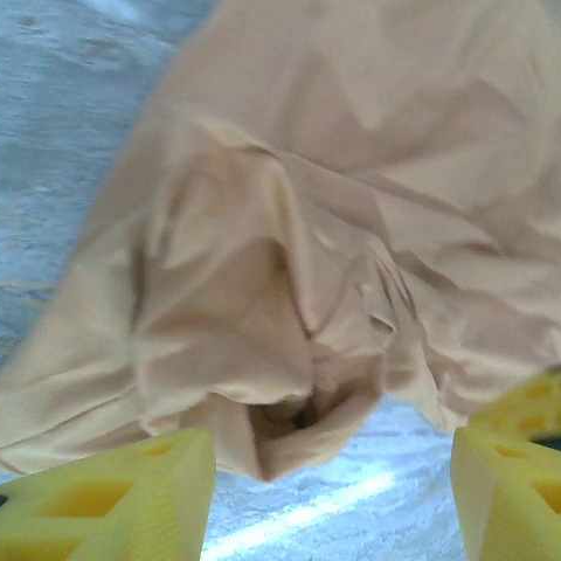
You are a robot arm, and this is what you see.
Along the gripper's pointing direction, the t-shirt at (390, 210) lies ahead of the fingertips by 166 mm.
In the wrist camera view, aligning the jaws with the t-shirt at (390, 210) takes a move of 31 mm right and 1 mm up.
